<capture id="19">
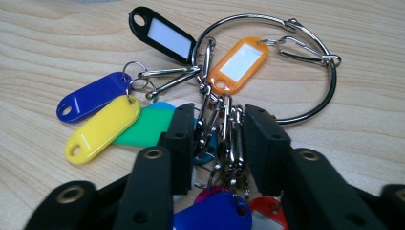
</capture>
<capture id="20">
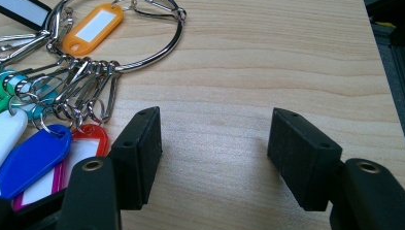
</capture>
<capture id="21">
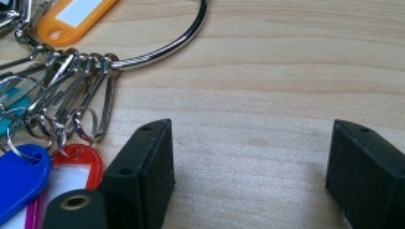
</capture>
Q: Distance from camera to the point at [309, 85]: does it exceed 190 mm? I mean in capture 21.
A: No.
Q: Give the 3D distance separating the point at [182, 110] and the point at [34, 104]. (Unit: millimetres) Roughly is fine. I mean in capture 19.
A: Just about 103 mm.
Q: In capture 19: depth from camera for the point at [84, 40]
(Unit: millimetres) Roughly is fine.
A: The depth is 152 mm.
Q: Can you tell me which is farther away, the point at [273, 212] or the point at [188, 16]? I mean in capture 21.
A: The point at [188, 16] is farther.
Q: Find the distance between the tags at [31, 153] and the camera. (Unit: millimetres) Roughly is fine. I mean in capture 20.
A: Roughly 96 mm from the viewpoint.
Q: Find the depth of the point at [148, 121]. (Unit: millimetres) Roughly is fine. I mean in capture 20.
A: Roughly 82 mm.
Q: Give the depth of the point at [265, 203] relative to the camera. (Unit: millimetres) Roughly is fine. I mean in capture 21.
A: Roughly 104 mm from the viewpoint.
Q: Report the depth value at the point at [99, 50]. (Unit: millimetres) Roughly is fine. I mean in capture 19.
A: Roughly 147 mm.
